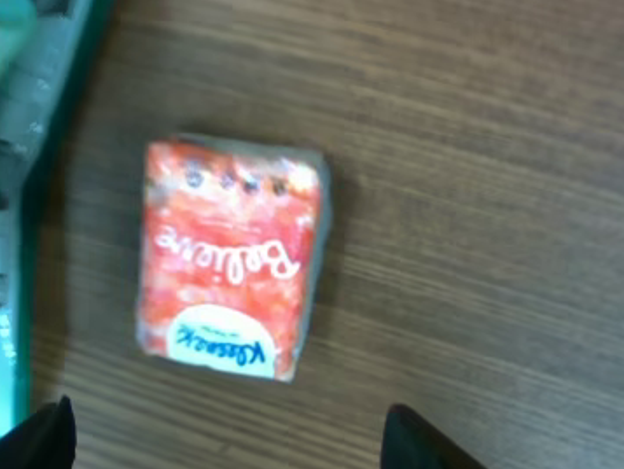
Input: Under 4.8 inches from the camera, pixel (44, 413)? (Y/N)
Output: Y
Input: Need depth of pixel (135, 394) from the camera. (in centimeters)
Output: 22.2 centimeters
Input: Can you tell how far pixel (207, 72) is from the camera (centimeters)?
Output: 18.3 centimeters
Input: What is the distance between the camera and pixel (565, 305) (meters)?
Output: 0.202 meters
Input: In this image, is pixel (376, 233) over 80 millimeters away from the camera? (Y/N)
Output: Y
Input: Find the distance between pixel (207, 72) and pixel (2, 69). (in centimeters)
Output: 6.4 centimeters
